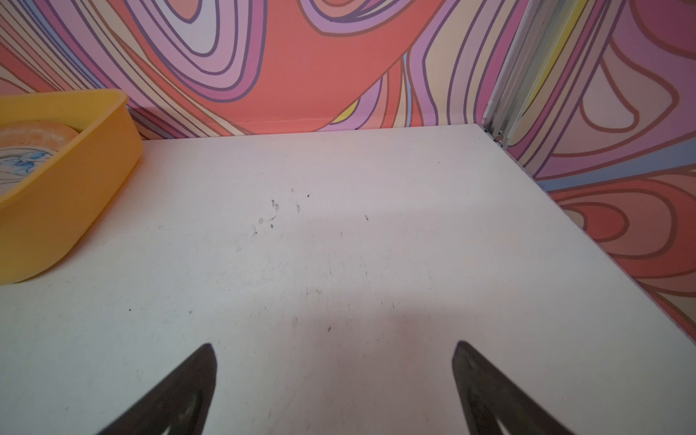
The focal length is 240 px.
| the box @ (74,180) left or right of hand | left |
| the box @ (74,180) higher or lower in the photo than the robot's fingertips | higher |
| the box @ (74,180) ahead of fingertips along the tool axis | 6 in |
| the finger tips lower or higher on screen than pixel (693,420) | higher |
